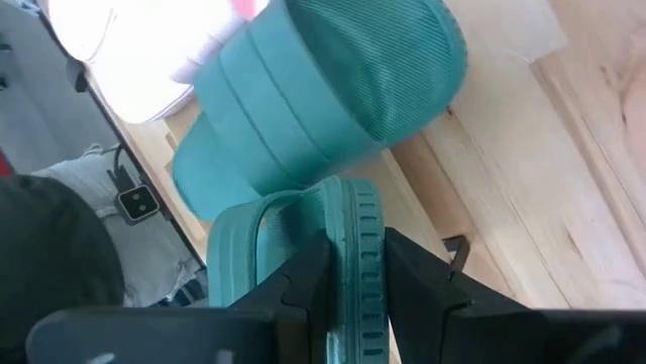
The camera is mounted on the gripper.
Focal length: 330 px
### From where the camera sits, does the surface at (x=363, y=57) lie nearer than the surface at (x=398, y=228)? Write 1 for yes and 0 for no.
1

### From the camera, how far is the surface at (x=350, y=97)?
approx. 18.0 centimetres

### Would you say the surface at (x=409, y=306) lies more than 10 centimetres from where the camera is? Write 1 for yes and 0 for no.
0

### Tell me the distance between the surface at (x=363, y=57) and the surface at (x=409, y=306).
approx. 13.7 centimetres

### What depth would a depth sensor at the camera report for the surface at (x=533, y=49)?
approx. 18.6 centimetres

